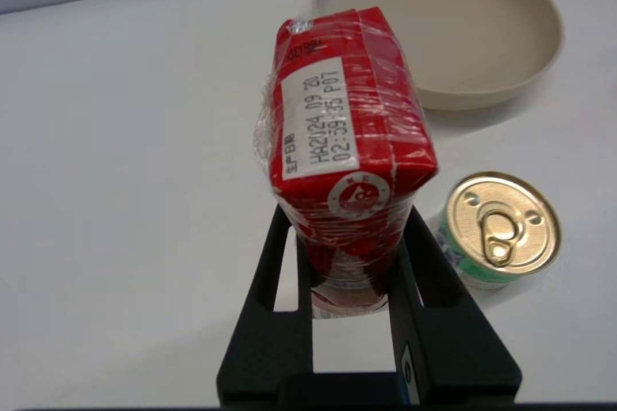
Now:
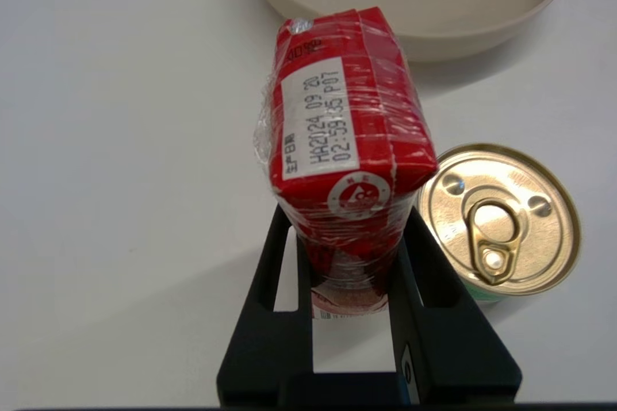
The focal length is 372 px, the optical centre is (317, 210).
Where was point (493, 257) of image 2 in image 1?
[498, 249]
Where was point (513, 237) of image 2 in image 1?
[514, 236]
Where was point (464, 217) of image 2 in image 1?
[478, 221]
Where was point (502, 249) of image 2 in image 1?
[505, 243]
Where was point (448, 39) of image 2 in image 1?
[467, 97]
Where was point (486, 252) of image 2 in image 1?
[493, 245]
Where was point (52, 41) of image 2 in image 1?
[173, 87]
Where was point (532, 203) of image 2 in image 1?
[527, 214]
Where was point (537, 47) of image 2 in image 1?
[537, 103]
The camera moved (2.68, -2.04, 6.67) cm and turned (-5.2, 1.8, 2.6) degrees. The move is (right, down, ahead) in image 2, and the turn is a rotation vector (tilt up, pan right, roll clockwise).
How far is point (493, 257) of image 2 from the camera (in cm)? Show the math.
Match in image 1: (498, 249)
Lens distortion: small
Corrected for the turn = (498, 249) rotated by (5.2, -1.8, -2.6) degrees = (484, 207)
Shift in y = 207 − 257 = -50 px
Pixels from centre = 207 − 210 = -3 px
Depth = (focal length × move down − pixels from centre × move ahead) / shift = (372 × (-2.04) − (-3) × 6.67) / (-50) = (-758.88 − (-20.01)) / (-50) = -738.87 / (-50) = 14.8 cm
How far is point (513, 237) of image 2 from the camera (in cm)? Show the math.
Match in image 1: (514, 236)
Lens distortion: small
Corrected for the turn = (514, 236) rotated by (5.2, -1.8, -2.6) degrees = (499, 194)
Shift in y = 194 − 237 = -43 px
Pixels from centre = 194 − 210 = -16 px
Depth = (focal length × move down − pixels from centre × move ahead) / shift = (372 × (-2.04) − (-16) × 6.67) / (-43) = (-758.88 − (-106.72)) / (-43) = -652.16 / (-43) = 15.2 cm
